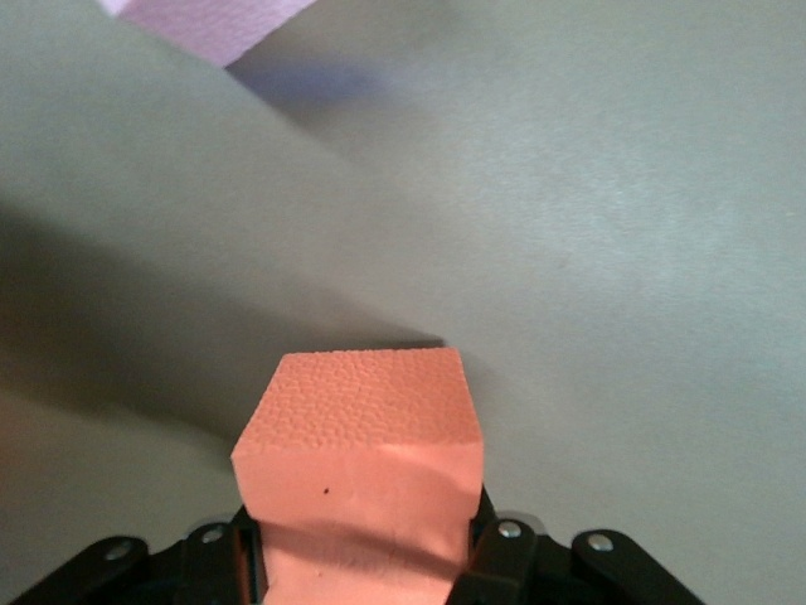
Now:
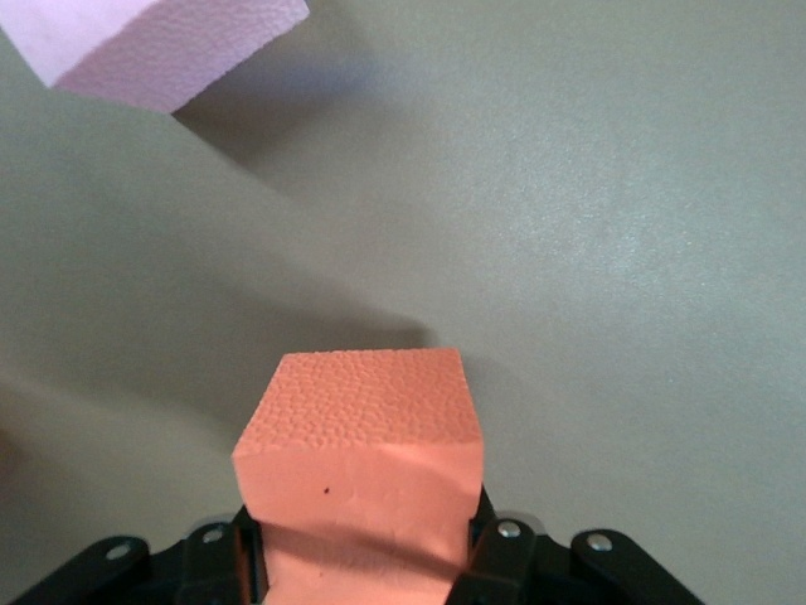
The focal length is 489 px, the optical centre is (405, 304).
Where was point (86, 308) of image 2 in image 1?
[126, 286]
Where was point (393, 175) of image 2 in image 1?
[469, 137]
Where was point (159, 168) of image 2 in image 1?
[210, 129]
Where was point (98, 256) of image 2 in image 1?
[141, 228]
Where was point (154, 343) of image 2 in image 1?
[201, 324]
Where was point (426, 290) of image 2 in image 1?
[500, 265]
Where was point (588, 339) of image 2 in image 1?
[671, 318]
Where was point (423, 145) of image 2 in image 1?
[504, 104]
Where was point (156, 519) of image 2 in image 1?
[200, 514]
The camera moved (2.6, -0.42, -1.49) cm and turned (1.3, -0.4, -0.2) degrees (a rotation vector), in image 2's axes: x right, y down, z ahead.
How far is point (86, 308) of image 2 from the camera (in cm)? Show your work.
Match in image 1: (126, 286)
Lens distortion: small
Corrected for the turn = (126, 286) rotated by (-1.3, 0.4, 0.2) degrees = (131, 296)
Parallax in x = 131 - 86 = 45 px
Pixels from centre = 131 - 405 = -274 px
Depth = (focal length * move right - pixels from centre * move ahead) / parallax = (489 * 2.6 - (-274) * (-1.49)) / 45 = (1271.4 - 408.26) / 45 = 863.14 / 45 = 19.2 cm
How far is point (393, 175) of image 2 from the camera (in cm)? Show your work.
Match in image 1: (469, 137)
Lens distortion: small
Corrected for the turn = (469, 137) rotated by (-1.3, 0.4, 0.2) degrees = (473, 149)
Parallax in x = 473 - 393 = 80 px
Pixels from centre = 473 - 405 = 68 px
Depth = (focal length * move right - pixels from centre * move ahead) / parallax = (489 * 2.6 - 68 * (-1.49)) / 80 = (1271.4 - (-101.32)) / 80 = 1372.72 / 80 = 17.2 cm
